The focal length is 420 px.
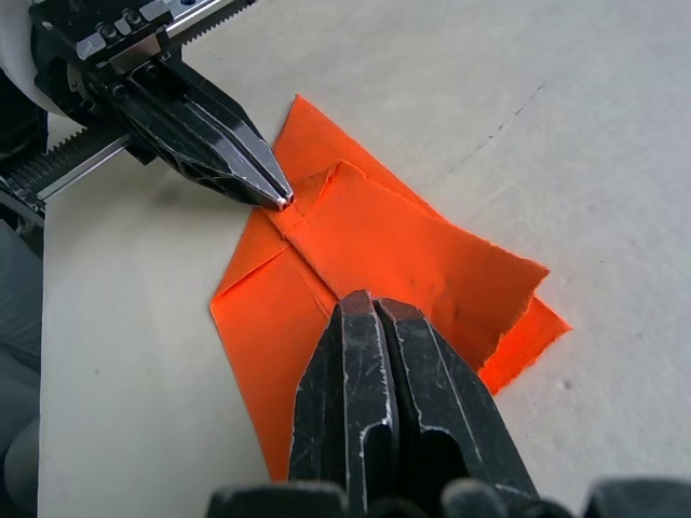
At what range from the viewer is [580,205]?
0.359ft

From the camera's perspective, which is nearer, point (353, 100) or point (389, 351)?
point (389, 351)

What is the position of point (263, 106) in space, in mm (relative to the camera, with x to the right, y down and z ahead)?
(-38, -70, 194)

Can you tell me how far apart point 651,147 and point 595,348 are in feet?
0.190

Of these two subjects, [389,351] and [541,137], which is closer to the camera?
[389,351]

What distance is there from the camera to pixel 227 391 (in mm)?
123

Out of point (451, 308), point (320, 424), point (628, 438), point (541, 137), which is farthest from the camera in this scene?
point (541, 137)

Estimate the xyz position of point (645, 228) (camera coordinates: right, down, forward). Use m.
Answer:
(0.072, -0.007, 0.100)

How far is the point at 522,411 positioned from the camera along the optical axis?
0.091 metres

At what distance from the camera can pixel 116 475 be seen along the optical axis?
0.123 meters

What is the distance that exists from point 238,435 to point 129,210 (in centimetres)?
12.7

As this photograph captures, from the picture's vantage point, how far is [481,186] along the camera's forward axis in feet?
0.411

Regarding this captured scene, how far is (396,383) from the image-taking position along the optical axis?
6.7 centimetres

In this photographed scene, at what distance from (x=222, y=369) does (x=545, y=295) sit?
9.3 cm

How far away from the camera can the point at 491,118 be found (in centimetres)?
13.7

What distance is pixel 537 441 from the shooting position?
87 millimetres

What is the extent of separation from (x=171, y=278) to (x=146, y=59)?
81mm

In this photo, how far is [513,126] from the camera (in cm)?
13.2

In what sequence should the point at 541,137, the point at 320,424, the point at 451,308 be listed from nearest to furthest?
the point at 320,424
the point at 451,308
the point at 541,137

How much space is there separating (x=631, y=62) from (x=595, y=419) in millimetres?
106

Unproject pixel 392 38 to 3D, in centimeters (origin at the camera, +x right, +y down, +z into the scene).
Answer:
(2.0, -9.5, 18.2)

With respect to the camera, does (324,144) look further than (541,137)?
Yes

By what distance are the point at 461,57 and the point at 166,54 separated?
110 mm
